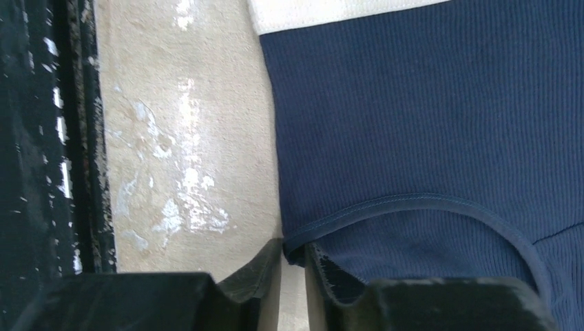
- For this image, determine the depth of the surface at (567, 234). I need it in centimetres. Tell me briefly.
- Seen from the camera, the surface at (567, 234) lies at a depth of 15.1 centimetres.
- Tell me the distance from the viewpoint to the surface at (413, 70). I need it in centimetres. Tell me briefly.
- The estimated depth of the surface at (413, 70) from the camera is 13.2 centimetres.
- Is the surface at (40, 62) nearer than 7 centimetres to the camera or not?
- No
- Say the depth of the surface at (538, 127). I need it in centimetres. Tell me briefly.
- The depth of the surface at (538, 127) is 13.8 centimetres.
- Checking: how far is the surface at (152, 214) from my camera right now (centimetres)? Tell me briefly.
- Relative to the camera, the surface at (152, 214) sits at a depth of 14.6 centimetres.
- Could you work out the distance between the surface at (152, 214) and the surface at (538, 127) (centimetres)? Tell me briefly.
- The estimated distance from the surface at (538, 127) to the surface at (152, 214) is 18.9 centimetres.
